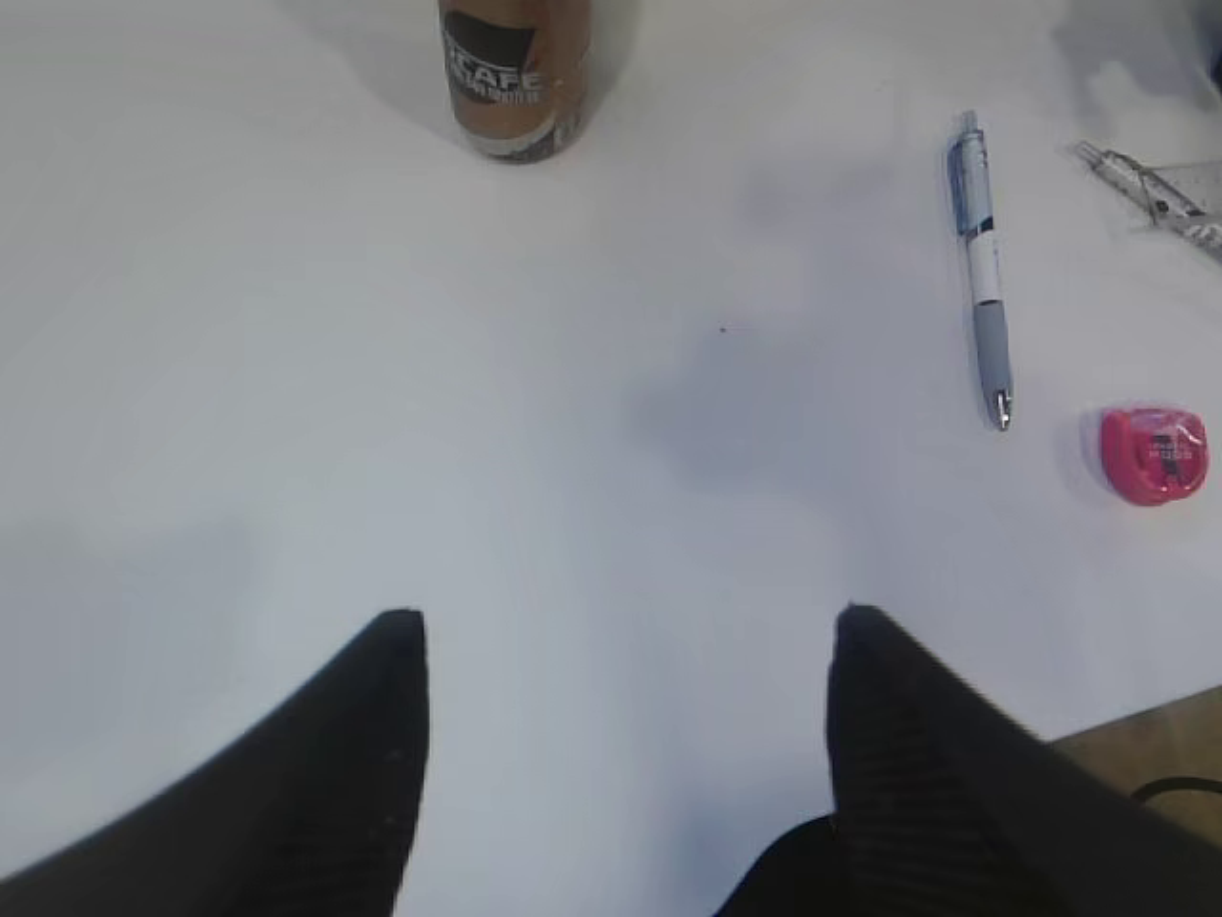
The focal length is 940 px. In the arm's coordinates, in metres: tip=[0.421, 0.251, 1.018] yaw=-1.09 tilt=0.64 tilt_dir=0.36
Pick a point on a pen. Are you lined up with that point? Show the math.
Pen: at (969, 157)
Where the gripper would land, going straight down: (559, 679)
Offset right in the picture ≈ 0.175 m
Offset up in the picture ≈ 0.226 m
Picture right, in the arm's axes = (cos(yaw), sin(yaw)) = (cos(-1.09), sin(-1.09)) = (0.462, -0.887)
Picture up, in the arm's axes = (-sin(yaw), cos(yaw)) = (0.887, 0.462)
Move = offset right · picture right + offset up · picture up = 0.175 · (0.462, -0.887) + 0.226 · (0.887, 0.462) = (0.281, -0.051) m
Target = tip + move = (0.421, 0.251) + (0.281, -0.051) = (0.702, 0.200) m
Length of the move = √(0.281² + (-0.051)²) = 0.286 m
Lined up (within 0.02 m)? 0.286 ≥ 0.02, so no
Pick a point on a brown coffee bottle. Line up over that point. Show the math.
Brown coffee bottle: at (516, 52)
Where the gripper would land, going straight down: (559, 679)
Offset right in the picture ≈ -0.024 m
Offset up in the picture ≈ 0.216 m
Picture right, in the arm's axes = (cos(yaw), sin(yaw)) = (cos(-1.09), sin(-1.09)) = (0.462, -0.887)
Picture up, in the arm's axes = (-sin(yaw), cos(yaw)) = (0.887, 0.462)
Move = offset right · picture right + offset up · picture up = -0.024 · (0.462, -0.887) + 0.216 · (0.887, 0.462) = (0.181, 0.121) m
Target = tip + move = (0.421, 0.251) + (0.181, 0.121) = (0.602, 0.372) m
Length of the move = √(0.181² + 0.121²) = 0.218 m
Already lined up (within 0.02 m)? 0.218 ≥ 0.02, so no
